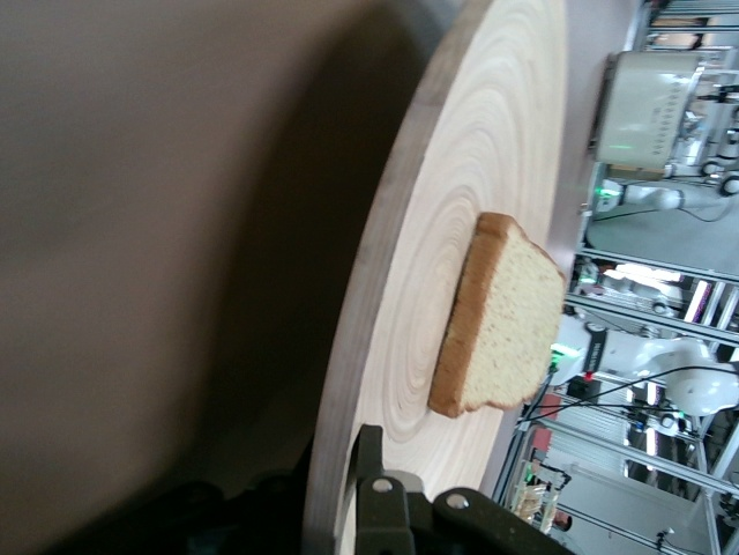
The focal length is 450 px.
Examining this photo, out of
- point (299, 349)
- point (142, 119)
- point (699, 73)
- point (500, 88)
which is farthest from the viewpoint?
point (699, 73)

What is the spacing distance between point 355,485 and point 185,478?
1.86 inches

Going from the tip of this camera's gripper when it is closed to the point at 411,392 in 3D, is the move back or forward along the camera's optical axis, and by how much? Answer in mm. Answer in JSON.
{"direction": "forward", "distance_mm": 27}

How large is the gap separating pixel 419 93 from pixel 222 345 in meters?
0.09

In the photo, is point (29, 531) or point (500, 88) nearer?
point (29, 531)

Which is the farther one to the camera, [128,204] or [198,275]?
[198,275]

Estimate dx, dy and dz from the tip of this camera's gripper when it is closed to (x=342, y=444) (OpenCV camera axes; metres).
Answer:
(0.003, -0.023, -0.055)

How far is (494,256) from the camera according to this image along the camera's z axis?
0.20 m

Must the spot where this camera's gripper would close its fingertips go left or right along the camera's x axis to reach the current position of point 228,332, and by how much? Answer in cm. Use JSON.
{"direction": "left", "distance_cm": 3.0}

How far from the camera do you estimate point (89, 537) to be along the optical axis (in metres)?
0.10

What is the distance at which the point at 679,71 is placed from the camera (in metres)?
0.95

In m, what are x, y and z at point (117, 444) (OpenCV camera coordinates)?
(-0.058, 0.037, 0.101)

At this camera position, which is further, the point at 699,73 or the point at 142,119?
the point at 699,73

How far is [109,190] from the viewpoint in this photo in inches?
3.35

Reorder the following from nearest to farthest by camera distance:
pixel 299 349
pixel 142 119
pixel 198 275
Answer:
pixel 142 119 < pixel 198 275 < pixel 299 349

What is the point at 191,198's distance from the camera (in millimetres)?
102

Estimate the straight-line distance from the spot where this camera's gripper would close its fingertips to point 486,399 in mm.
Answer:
88

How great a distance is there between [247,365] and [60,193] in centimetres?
7.2

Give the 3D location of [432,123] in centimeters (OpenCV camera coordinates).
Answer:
(1.4, -3.8, 10.8)

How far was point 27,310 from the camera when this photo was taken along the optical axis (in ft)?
0.26

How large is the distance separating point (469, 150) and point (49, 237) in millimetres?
144

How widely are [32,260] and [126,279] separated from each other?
0.060 ft

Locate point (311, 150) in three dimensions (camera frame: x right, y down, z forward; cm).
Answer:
(-1.9, -4.0, 13.7)

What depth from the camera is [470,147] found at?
0.18 m

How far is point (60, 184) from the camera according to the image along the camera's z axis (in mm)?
78

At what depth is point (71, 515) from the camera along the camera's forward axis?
95mm

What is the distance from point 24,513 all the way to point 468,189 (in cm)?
17.1
